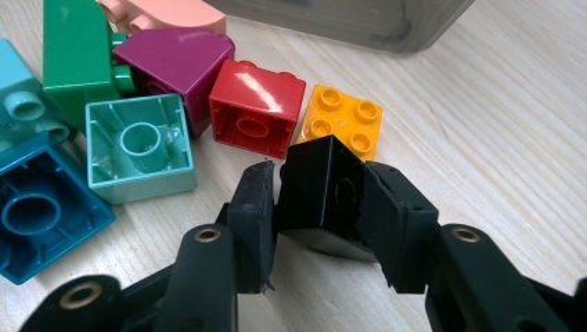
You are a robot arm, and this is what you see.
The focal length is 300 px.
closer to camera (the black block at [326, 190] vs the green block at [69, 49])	black block
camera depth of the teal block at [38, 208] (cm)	9
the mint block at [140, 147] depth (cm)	11
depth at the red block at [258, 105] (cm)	11
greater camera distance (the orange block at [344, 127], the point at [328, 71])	point at [328, 71]
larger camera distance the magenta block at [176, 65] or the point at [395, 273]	magenta block at [176, 65]
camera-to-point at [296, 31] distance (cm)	17
